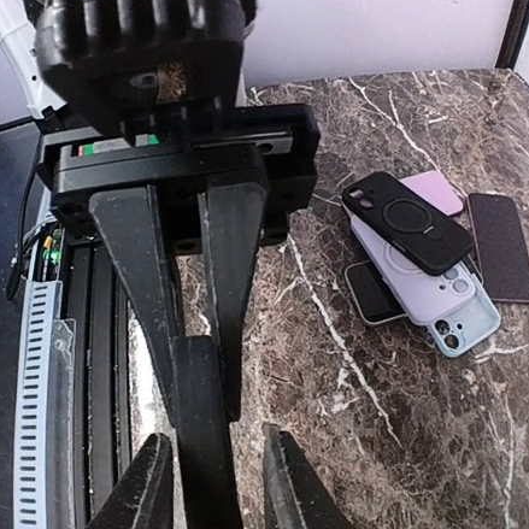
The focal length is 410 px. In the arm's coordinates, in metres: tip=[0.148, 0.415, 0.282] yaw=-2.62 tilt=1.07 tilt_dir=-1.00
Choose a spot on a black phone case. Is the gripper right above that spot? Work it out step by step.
Black phone case: at (412, 224)
Spot straight below the gripper: (219, 450)
Error right in the picture ≈ 0.178 m
Error up in the picture ≈ 0.231 m
Picture right, in the arm's axes = (cos(yaw), sin(yaw)) = (cos(-2.62), sin(-2.62)) = (-0.867, -0.498)
Picture up, in the arm's axes = (-sin(yaw), cos(yaw)) = (0.498, -0.867)
Move = error right × picture right + error up × picture up = 0.178 × (-0.867, -0.498) + 0.231 × (0.498, -0.867) = (-0.039, -0.289) m
Target = tip + move = (0.148, 0.415) + (-0.039, -0.289) = (0.109, 0.126) m
Distance to move = √((-0.039)² + (-0.289)²) = 0.292 m
Lined up (within 0.02 m)? 0.292 ≥ 0.02, so no
